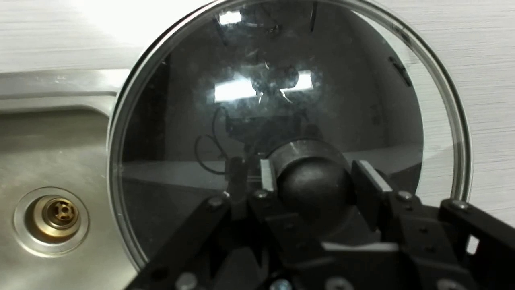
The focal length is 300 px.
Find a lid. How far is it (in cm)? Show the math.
Location: (265, 73)
Edges: (109, 148), (448, 77)
Size in pixels = √((448 − 109)² + (148 − 77)²) = 346 px
Physical size ≈ 23.5 cm
Depth = focal length × physical size / size in pixels = 300 × 23.5 / 346 = 20.4 cm
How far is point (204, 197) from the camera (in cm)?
20.5
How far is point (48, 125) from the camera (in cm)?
44.3
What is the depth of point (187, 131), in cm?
20.0
